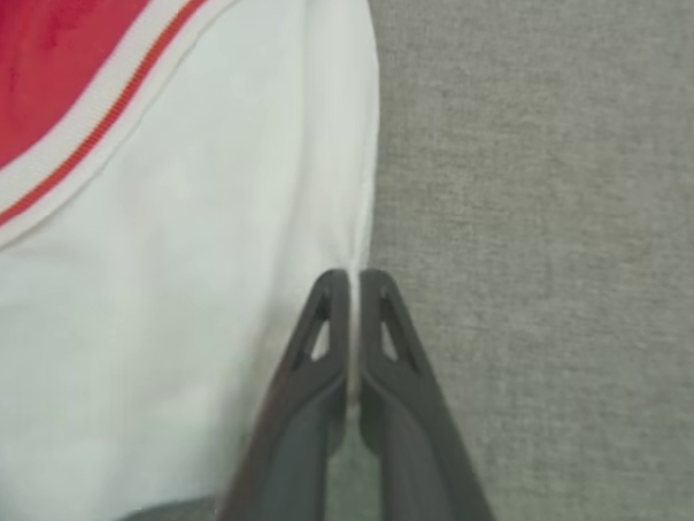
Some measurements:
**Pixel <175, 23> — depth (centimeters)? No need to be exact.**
13 centimeters.

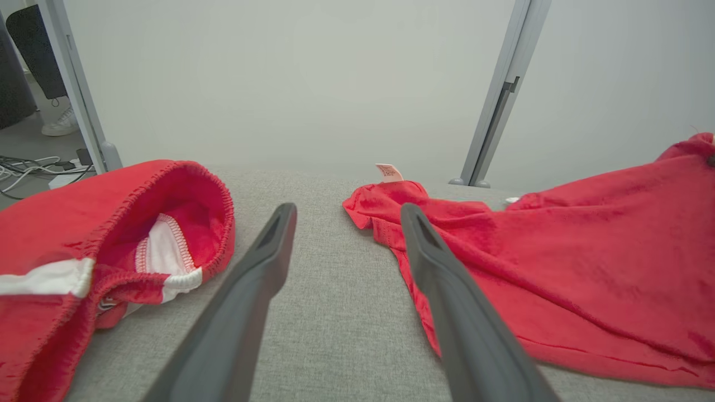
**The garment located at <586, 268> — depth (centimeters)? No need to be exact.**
23 centimeters.

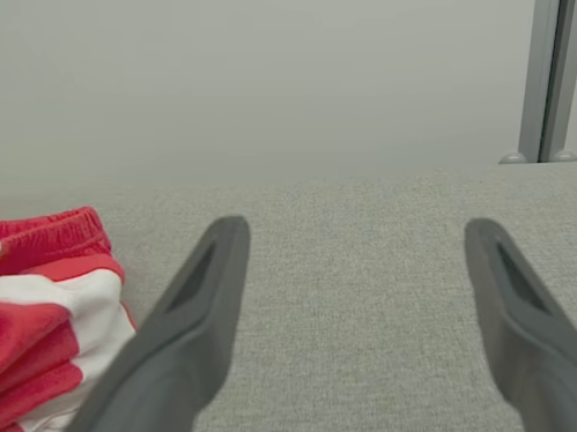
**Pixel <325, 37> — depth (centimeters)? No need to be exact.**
70 centimeters.

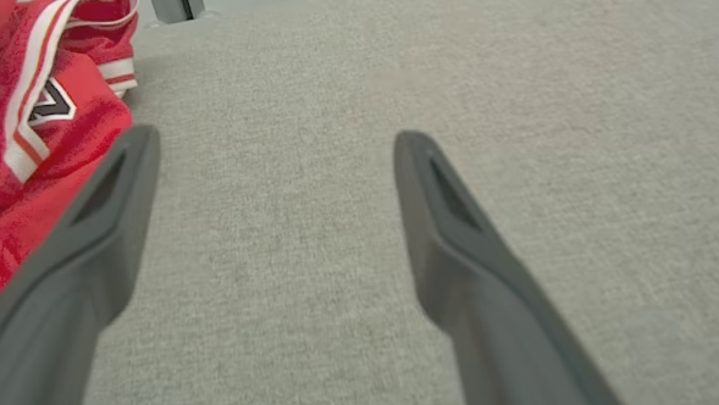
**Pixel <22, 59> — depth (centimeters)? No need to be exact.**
25 centimeters.

